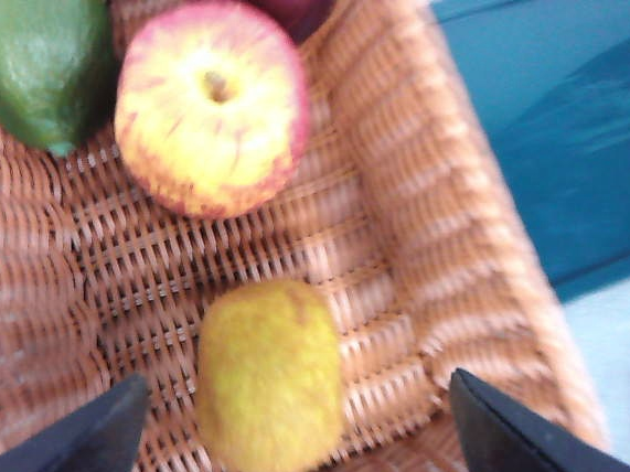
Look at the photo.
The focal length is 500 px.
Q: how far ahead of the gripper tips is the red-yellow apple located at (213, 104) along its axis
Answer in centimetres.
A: 6.7
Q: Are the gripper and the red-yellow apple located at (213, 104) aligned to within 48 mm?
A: nope
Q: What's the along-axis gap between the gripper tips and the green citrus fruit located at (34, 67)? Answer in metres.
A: 0.088
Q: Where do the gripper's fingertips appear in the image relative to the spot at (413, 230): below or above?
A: below
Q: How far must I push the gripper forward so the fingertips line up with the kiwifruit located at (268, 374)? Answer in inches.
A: 1.4
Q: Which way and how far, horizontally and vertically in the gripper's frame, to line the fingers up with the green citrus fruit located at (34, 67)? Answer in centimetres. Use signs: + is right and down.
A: -9.6, -7.4
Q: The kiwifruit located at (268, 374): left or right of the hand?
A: left
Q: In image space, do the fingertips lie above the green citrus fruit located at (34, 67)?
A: nope
